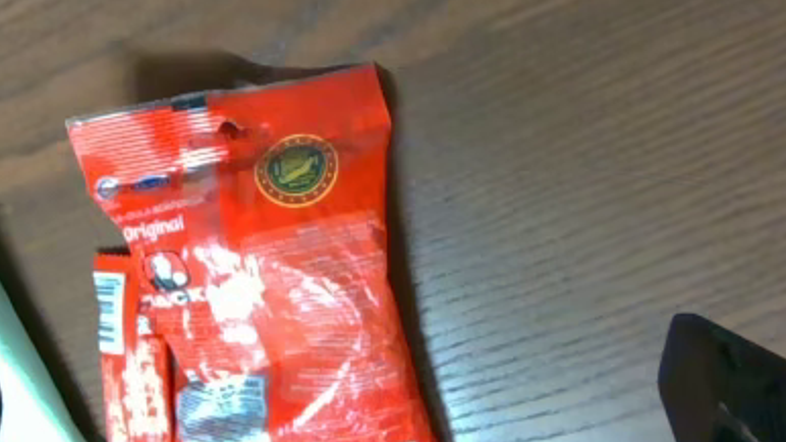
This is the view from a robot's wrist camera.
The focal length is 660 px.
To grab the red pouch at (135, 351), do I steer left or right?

left

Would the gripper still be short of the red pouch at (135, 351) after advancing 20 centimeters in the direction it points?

no

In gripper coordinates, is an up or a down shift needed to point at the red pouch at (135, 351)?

down

